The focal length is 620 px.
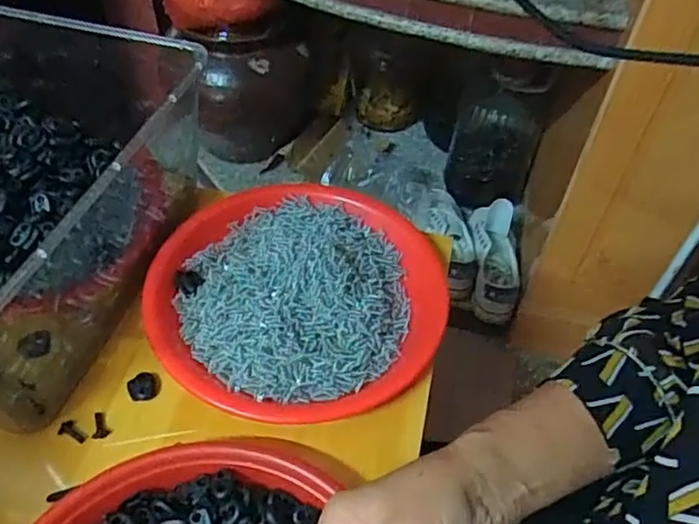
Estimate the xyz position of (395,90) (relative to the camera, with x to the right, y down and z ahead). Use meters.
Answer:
(0.107, -0.396, 1.425)

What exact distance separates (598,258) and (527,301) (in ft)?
0.547

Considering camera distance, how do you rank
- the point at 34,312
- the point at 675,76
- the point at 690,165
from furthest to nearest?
1. the point at 690,165
2. the point at 675,76
3. the point at 34,312

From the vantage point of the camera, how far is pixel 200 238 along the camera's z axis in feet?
1.737

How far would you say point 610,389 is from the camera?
36.6cm

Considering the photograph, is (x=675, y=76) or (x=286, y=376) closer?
(x=286, y=376)

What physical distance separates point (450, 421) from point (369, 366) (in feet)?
2.254

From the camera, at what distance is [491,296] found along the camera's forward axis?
1028mm

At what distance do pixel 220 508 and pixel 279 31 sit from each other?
3.089ft

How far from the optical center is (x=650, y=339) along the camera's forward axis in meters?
0.378

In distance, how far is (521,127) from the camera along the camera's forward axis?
113.7 centimetres

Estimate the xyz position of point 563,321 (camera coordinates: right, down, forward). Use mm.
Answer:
(354, 99, 1017)

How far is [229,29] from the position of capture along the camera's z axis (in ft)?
3.610

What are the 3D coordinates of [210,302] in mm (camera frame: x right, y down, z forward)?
(-105, 31, 468)

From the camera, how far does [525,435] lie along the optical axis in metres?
0.338

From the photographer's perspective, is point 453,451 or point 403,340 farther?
point 403,340

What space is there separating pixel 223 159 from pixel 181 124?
5.37 inches

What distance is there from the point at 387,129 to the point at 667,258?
30.77 inches

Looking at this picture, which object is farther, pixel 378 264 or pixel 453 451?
pixel 378 264

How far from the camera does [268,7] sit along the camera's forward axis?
3.416 feet

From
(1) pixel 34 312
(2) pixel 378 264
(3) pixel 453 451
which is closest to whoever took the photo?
(3) pixel 453 451

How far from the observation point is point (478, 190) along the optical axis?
124.5cm

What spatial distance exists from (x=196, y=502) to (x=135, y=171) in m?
0.296
